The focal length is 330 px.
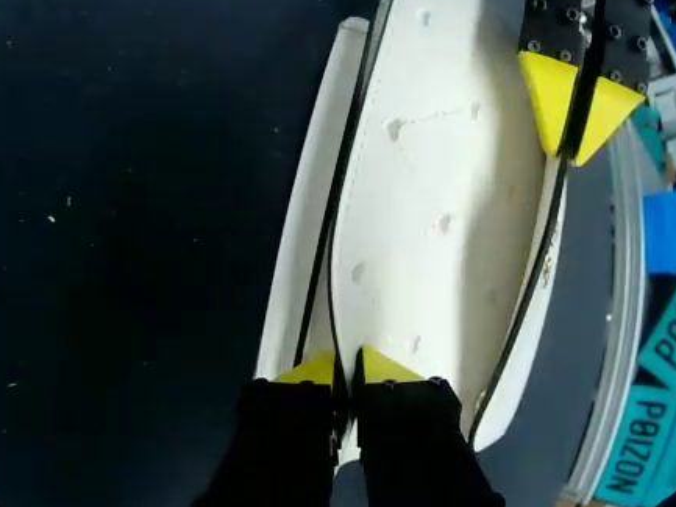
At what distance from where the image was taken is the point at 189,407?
0.12 m

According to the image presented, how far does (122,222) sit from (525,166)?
184 millimetres

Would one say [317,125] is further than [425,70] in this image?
Yes

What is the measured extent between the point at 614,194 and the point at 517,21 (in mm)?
615

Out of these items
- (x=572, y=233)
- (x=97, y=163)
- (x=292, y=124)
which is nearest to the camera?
(x=97, y=163)

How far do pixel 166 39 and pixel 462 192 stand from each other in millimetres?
146

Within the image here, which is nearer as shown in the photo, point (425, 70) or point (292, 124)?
point (425, 70)

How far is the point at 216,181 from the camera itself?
0.405 ft

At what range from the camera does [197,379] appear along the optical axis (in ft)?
0.39

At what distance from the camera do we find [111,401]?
0.332 ft

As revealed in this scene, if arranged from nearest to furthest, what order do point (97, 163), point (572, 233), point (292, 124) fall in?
point (97, 163) → point (292, 124) → point (572, 233)

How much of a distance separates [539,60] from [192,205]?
0.480ft

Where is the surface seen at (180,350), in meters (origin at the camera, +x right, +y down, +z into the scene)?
(-0.062, 0.039, 0.117)

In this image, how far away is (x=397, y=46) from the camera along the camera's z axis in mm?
100

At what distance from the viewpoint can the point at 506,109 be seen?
13.3cm

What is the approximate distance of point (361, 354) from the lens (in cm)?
10.7

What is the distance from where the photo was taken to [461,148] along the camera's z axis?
121mm

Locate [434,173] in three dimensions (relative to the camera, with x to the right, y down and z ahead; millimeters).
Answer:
(36, -29, 116)

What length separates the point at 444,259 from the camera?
0.13 m

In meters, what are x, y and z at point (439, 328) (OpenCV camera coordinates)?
(0.042, 0.032, 0.130)

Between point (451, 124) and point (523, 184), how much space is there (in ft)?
0.19

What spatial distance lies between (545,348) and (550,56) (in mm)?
238
